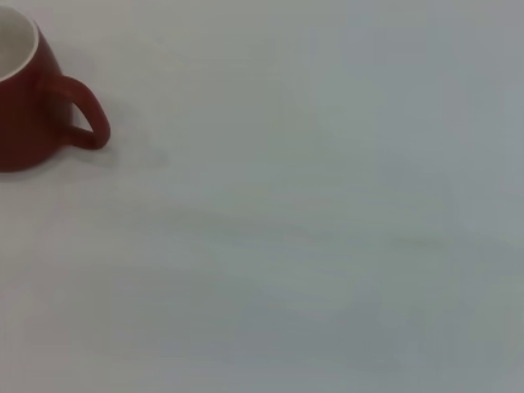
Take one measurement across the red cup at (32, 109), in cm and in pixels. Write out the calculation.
Real size ≈ 10.2 cm
Opposite edges: (32, 21), (32, 166)
Apparent size = 166 - 21 = 145 px
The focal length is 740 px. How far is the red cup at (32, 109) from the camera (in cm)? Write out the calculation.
Distance = focal length · real size / apparent size = 740 · 10.2 / 145 = 52.1 cm
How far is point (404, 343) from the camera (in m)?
0.508
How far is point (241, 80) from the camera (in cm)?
61.0
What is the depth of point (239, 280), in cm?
52.0
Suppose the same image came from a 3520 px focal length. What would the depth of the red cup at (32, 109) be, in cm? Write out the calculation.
Distance = focal length · real size / apparent size = 3520 · 10.2 / 145 = 247.6 cm
